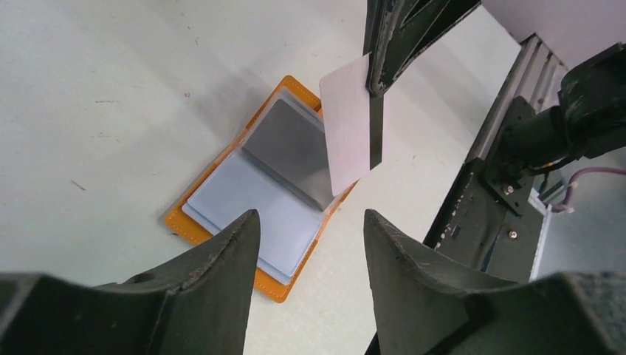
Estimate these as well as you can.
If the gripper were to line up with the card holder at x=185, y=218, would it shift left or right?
Left.
